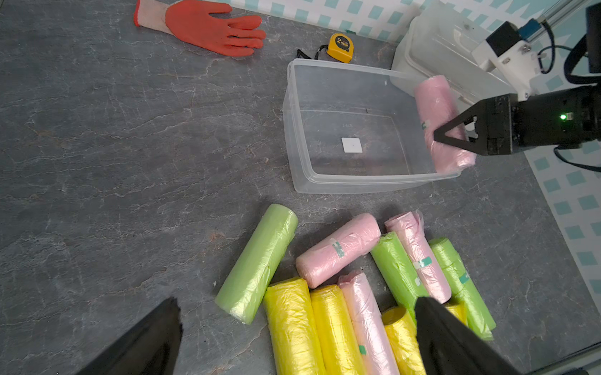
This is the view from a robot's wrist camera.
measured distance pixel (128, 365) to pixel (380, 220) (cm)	41
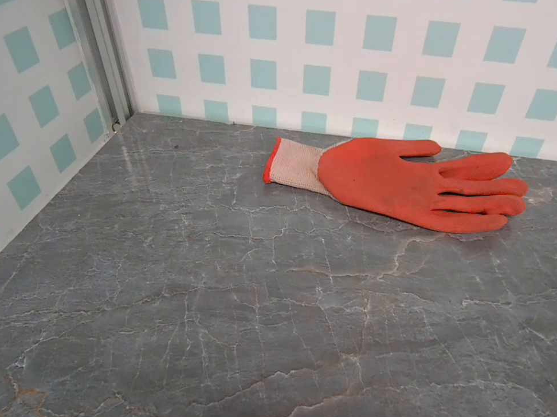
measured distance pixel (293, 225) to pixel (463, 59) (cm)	25
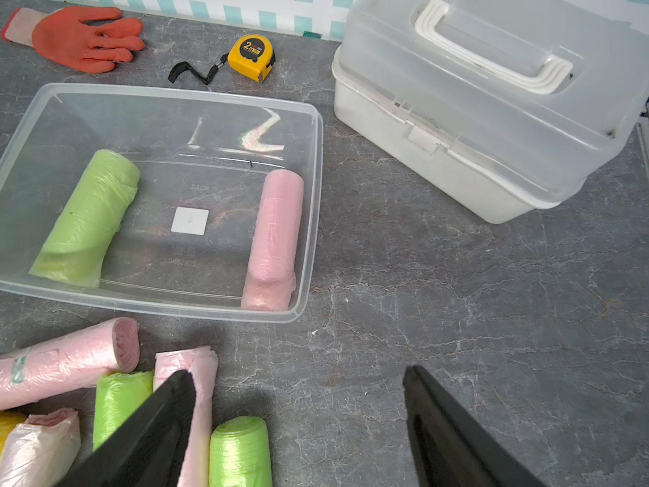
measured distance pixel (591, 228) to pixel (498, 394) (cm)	22
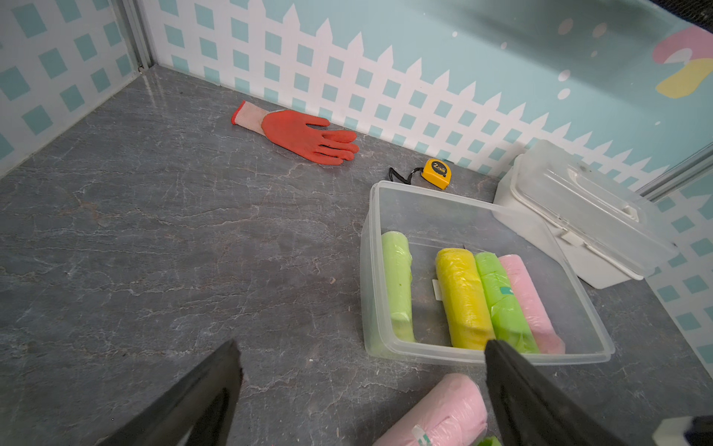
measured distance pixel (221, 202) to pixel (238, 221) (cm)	4
